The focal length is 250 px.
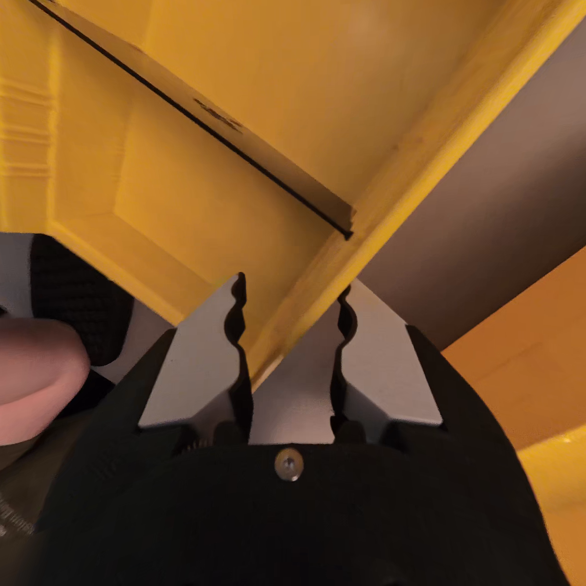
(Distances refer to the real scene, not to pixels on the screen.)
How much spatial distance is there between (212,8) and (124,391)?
0.219 meters

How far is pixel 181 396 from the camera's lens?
6.7cm

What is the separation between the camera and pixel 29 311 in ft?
1.163

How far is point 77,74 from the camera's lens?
0.505ft

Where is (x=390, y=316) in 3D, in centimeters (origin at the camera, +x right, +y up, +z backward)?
(3.8, -0.9, -9.7)

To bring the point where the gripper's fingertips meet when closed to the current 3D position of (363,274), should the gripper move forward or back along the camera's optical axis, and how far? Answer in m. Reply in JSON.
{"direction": "forward", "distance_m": 0.038}

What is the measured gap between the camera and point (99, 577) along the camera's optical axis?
38 millimetres

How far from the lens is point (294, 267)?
20.6 centimetres

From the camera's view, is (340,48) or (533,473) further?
(533,473)

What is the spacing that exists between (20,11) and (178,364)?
197mm

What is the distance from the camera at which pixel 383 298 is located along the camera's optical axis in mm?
194

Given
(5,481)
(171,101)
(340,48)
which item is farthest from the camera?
(5,481)

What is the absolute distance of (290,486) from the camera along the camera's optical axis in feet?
0.155

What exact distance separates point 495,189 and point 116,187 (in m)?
0.292

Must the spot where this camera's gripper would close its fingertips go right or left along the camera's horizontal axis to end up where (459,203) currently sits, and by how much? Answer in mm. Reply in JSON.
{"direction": "right", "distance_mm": 106}

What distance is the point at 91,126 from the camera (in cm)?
17.7

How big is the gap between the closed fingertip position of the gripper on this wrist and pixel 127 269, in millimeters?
144

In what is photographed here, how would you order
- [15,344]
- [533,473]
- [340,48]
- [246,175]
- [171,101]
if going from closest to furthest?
[171,101] < [340,48] < [246,175] < [533,473] < [15,344]

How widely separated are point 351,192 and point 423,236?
0.058 metres

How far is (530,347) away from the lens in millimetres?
127

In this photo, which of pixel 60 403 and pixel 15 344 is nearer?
pixel 15 344

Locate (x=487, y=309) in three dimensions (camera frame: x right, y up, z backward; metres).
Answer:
(0.138, -0.012, -0.175)

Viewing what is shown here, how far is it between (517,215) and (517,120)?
0.051m

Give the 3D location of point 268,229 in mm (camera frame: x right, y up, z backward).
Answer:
(-20, 51, -199)

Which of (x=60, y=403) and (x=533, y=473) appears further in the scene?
(x=60, y=403)

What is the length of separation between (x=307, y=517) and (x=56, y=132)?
0.248 m

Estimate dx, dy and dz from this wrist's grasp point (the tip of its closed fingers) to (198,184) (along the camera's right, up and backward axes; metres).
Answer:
(-0.076, 0.075, -0.048)
